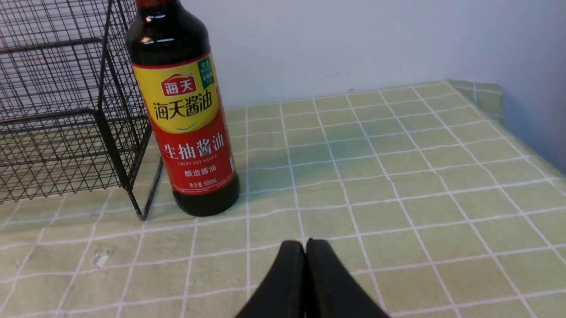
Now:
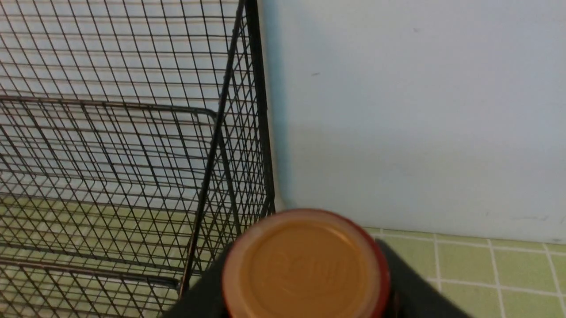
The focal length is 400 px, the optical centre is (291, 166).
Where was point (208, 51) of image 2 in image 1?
out of view
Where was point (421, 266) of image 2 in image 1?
[271, 114]
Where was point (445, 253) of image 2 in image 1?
[286, 106]
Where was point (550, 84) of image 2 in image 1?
out of view
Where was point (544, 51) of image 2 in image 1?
out of view
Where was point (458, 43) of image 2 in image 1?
out of view
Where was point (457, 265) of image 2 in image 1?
[292, 109]
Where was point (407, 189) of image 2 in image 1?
[250, 64]
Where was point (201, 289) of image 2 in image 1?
on the gripper
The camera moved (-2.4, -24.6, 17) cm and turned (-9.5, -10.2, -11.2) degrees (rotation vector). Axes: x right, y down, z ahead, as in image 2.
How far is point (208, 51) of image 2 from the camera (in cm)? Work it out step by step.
In image 1: out of view, so can't triangulate
Depth by eye: about 28.7 cm
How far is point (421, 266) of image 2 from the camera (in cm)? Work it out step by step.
In image 1: (271, 114)
Lens distortion: small
Corrected for the turn = (271, 114) rotated by (9.5, 10.2, 11.2) degrees = (361, 48)
Shift in y = 48 - 266 = -218 px
Pixels from centre = 48 - 166 = -118 px
Depth = (focal length * move down - pixels from centre * move ahead) / shift = (400 * (-24.6) - (-118) * 17) / (-218) = (-9840 - (-2006)) / (-218) = -7834 / (-218) = 35.9 cm
